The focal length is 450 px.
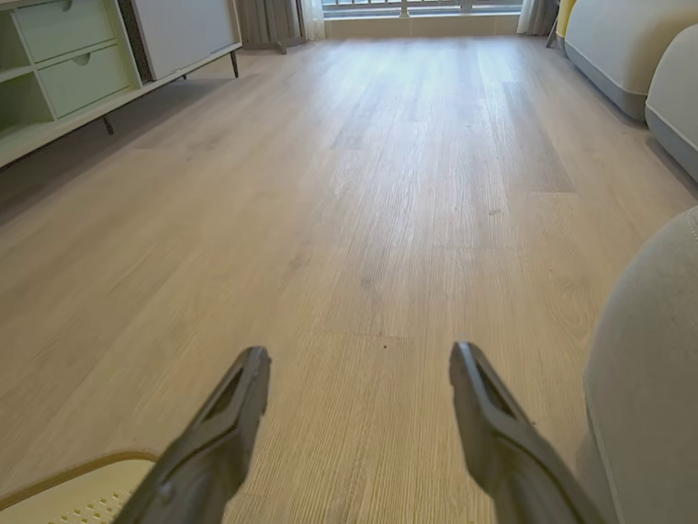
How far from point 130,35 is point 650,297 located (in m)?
1.853

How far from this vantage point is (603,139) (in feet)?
4.873

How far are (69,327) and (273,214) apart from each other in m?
0.533

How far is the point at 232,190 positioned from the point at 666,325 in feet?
3.827

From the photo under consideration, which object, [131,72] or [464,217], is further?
[131,72]

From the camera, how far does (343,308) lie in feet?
2.790

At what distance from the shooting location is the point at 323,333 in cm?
79.5

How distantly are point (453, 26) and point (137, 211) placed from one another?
2971 millimetres

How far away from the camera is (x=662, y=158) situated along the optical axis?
133.8 centimetres

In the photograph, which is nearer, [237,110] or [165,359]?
[165,359]

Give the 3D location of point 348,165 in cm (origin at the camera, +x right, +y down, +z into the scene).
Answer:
(-0.1, -29.7, 143.9)

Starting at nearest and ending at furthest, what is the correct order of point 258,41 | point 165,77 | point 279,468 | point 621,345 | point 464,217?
point 621,345, point 279,468, point 464,217, point 165,77, point 258,41

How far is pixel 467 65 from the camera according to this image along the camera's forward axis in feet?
8.248

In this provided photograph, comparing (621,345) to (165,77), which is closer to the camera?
(621,345)

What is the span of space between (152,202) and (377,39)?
8.653 ft

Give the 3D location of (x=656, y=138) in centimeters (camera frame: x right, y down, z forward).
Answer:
(93.3, -37.5, 137.6)

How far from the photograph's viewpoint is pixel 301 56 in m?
3.036

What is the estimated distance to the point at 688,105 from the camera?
1.170 meters

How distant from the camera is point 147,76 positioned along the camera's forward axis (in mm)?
1748

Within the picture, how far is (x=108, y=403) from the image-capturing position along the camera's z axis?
0.698m

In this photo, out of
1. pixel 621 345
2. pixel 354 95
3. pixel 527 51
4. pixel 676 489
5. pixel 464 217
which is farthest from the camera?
pixel 527 51

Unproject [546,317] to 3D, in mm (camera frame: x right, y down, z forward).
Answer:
(349, 99, 794)

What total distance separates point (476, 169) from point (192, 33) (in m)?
1.420
